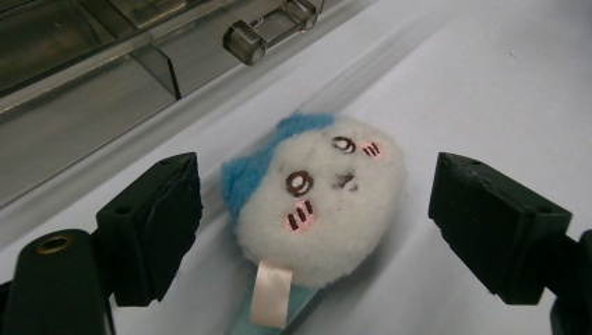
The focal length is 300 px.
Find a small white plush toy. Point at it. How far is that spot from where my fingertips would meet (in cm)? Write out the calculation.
Where the fingertips would meet: pixel (322, 187), depth ≈ 11.4 cm
Small white plush toy: pixel (319, 203), depth ≈ 8.9 cm
Ahead = object depth − fingertip depth = 8.9 − 11.4 = -2.5 cm
Right of the fingertips ≈ -0.3 cm
Down from the fingertips ≈ 0.3 cm
Total distance = √(ahead² + right² + down²) = √((-2.5)² + (-0.3)² + 0.3²) = 2.5 cm
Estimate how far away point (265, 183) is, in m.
0.09
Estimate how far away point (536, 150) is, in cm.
15.3
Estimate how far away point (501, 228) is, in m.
0.07
